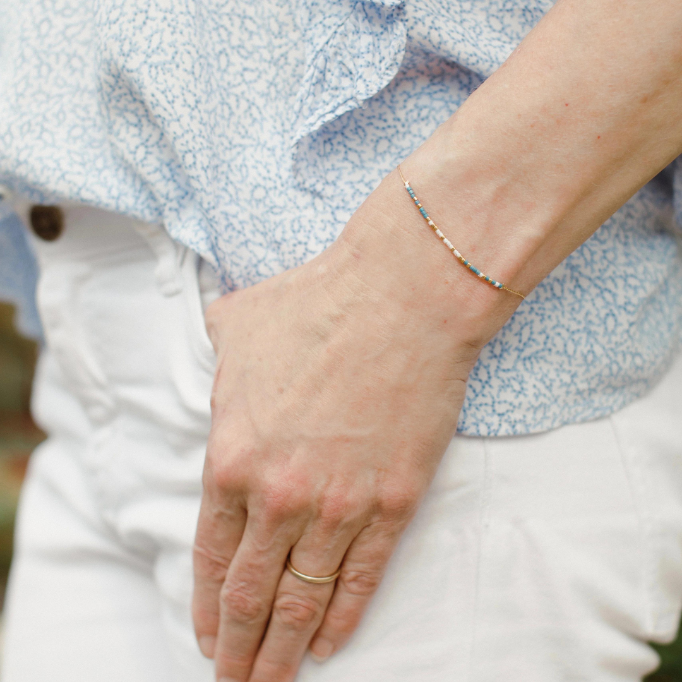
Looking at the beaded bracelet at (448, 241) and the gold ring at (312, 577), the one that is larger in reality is the beaded bracelet.
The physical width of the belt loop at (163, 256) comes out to 1.3 centimeters.
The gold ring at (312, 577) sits 34.0 centimeters from the camera.
